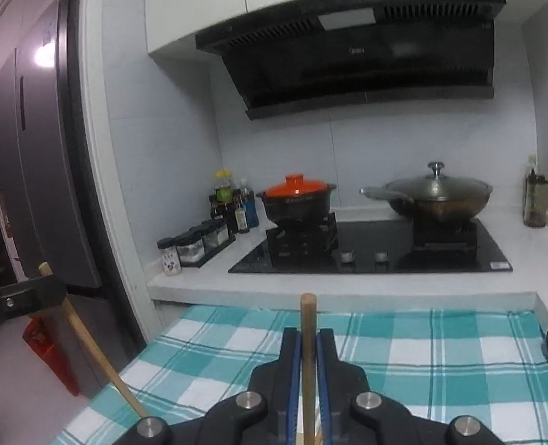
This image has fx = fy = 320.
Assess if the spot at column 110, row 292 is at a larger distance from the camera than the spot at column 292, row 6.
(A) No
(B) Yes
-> B
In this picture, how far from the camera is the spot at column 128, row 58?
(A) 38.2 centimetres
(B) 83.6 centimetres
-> B
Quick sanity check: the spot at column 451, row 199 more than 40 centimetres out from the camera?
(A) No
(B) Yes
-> B
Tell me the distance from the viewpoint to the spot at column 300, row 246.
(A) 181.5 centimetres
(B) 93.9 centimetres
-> B
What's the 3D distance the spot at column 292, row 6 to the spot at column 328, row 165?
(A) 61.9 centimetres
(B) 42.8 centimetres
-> A
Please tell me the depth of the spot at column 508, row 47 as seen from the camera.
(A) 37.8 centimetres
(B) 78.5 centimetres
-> B
